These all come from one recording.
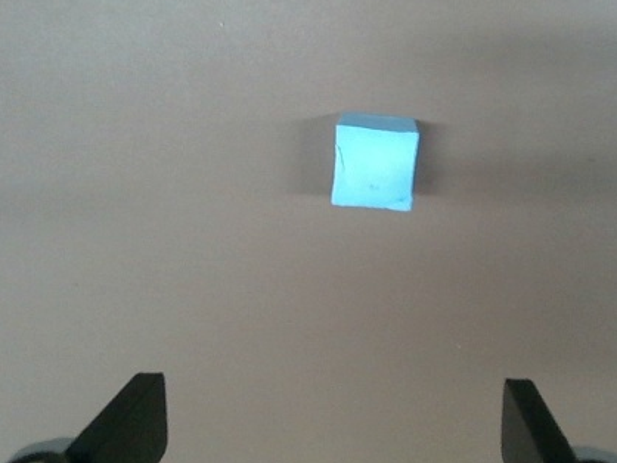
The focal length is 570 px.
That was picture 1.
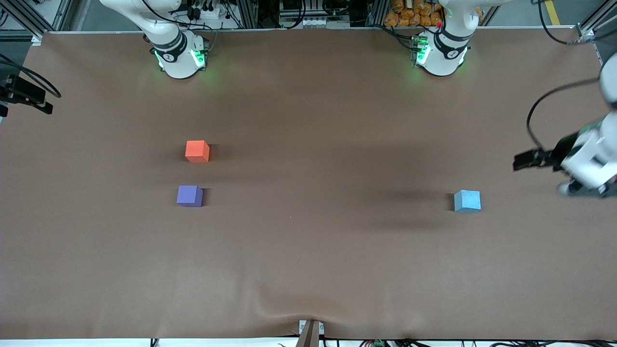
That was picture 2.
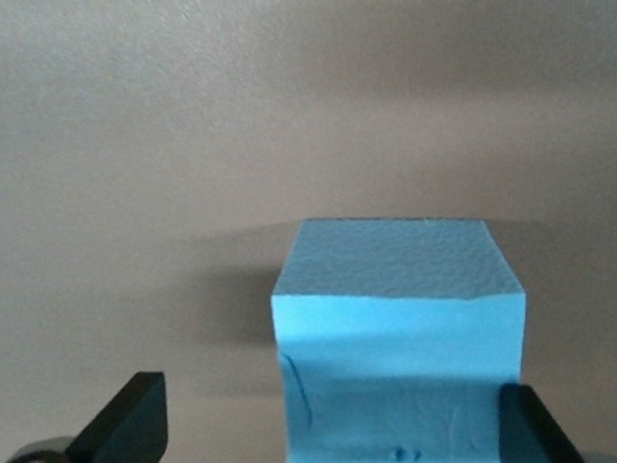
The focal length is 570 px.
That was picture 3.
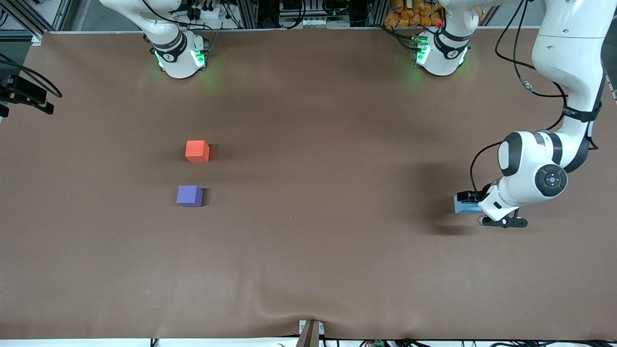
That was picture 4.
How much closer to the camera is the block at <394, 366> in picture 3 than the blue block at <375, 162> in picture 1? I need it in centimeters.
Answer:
27.9
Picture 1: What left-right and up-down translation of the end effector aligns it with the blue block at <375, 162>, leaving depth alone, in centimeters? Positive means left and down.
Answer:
(-1.3, -6.3)
